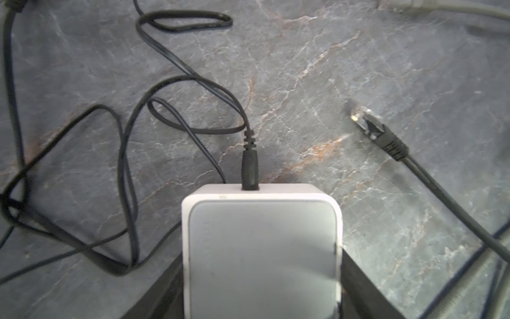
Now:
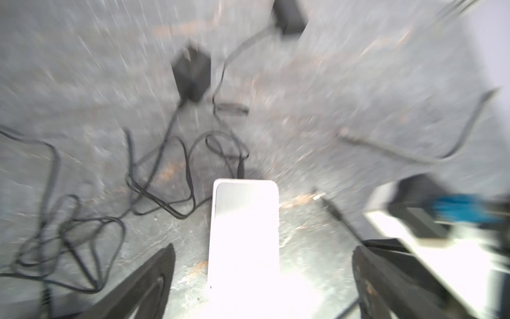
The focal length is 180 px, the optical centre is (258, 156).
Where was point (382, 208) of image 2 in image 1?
moved
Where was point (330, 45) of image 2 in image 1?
out of view
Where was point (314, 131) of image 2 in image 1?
[326, 11]
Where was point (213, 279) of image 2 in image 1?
out of view
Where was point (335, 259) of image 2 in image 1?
[393, 244]
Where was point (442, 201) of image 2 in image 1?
moved
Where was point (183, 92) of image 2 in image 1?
out of view
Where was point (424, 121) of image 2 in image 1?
out of view
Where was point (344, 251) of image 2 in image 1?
[408, 225]
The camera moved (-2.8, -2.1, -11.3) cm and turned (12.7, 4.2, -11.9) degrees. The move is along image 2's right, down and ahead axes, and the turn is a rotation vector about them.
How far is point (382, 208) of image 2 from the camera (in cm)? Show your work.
Same point in image 1: it moved, so can't triangulate
Depth ≈ 13.0 cm
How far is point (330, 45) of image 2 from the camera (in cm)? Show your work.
Same point in image 1: out of view, so can't triangulate
Depth ≈ 30.4 cm
